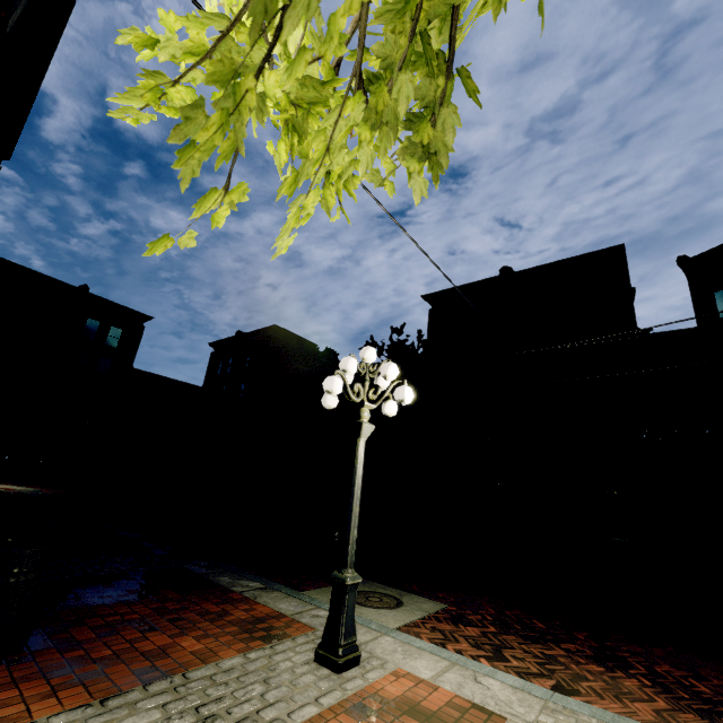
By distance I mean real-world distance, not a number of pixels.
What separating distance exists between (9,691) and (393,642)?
379 centimetres

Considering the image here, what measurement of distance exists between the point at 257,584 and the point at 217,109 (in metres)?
7.41

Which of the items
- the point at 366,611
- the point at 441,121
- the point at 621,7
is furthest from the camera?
the point at 621,7

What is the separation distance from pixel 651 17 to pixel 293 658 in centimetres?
10740

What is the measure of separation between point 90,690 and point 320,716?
77.4 inches

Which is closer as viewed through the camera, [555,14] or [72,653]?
[72,653]

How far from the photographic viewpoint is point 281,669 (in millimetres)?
3689

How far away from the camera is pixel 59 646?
3732 millimetres

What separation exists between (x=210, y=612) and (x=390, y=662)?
8.51 ft

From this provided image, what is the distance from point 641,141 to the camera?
72750mm

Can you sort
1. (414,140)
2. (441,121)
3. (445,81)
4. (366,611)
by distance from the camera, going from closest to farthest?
(445,81) < (441,121) < (414,140) < (366,611)

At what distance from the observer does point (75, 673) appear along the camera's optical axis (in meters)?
3.30

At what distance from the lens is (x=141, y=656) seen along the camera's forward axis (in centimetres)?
370

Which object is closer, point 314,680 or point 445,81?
point 445,81

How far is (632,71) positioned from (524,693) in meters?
104

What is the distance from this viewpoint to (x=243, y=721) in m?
2.86

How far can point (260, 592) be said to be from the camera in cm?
600

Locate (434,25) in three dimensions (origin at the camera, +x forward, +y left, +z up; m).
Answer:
(0.94, -0.19, 0.87)

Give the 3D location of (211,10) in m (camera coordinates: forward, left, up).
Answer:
(1.53, 0.63, 1.48)

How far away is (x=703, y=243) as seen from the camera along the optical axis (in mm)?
67812

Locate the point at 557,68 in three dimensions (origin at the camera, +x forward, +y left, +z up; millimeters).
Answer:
(78500, -42562, 63659)

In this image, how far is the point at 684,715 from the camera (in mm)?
3918

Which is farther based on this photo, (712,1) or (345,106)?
(712,1)
